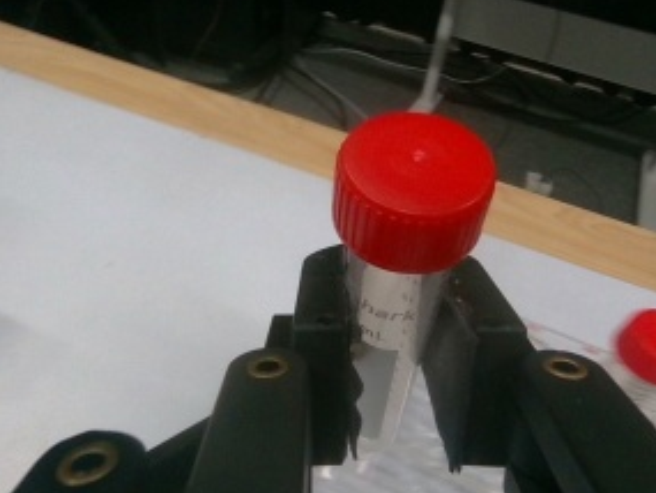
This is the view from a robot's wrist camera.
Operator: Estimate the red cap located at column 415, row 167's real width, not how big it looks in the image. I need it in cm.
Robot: 2.0 centimetres.
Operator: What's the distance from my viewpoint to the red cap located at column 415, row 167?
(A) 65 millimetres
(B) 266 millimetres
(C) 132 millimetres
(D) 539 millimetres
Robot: A
